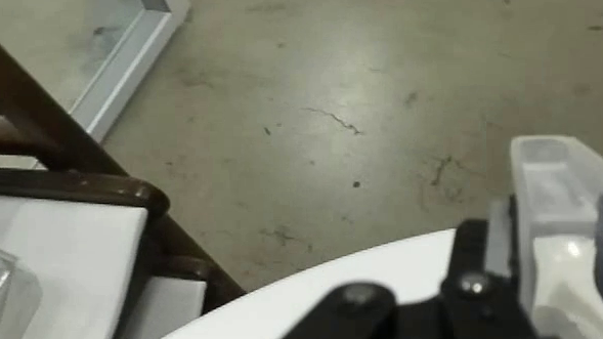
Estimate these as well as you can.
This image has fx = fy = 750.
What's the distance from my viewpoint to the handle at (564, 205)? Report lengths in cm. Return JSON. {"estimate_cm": 14.7}
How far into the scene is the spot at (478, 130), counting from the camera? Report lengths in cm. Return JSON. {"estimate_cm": 146.7}
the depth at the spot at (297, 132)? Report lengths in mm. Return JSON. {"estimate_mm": 1589}
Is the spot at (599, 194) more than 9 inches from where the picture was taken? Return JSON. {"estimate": false}
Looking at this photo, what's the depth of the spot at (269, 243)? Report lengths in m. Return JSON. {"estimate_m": 1.433}
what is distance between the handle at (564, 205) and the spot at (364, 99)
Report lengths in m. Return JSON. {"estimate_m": 1.461}
